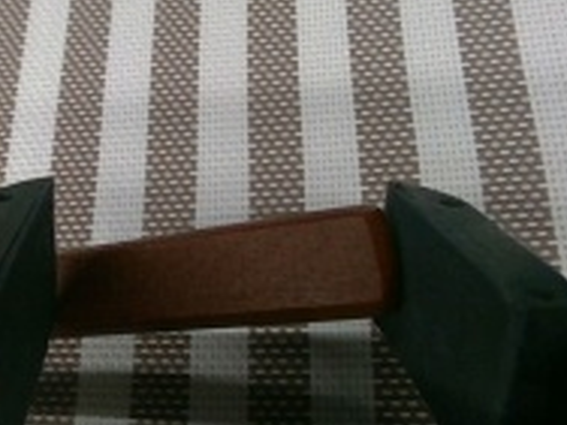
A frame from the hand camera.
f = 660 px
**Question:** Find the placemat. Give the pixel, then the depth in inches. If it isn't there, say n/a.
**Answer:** (239, 43), 6.0 inches

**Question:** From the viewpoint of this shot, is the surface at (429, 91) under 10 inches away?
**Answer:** Yes.

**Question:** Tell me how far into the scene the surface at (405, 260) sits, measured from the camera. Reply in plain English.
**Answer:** Its depth is about 3.6 inches.

